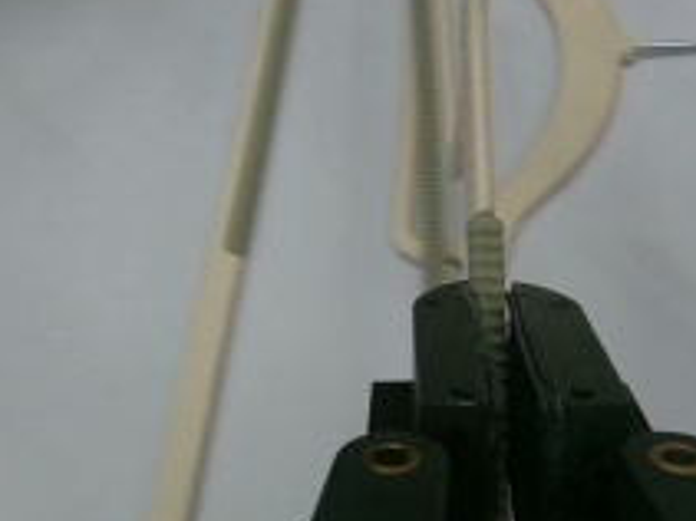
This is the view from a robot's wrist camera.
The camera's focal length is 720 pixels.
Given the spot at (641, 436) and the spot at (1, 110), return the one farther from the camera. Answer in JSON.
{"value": "spot at (1, 110)"}

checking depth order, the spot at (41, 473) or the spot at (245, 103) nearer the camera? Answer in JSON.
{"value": "spot at (41, 473)"}

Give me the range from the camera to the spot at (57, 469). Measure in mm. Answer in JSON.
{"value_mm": 204}

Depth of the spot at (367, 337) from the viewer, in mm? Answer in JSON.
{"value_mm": 201}

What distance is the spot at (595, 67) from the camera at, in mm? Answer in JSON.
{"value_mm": 229}

